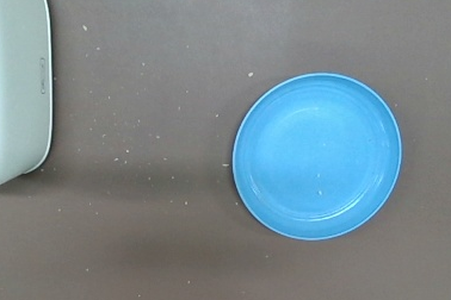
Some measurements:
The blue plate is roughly 20 cm across.
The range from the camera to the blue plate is 55 cm.
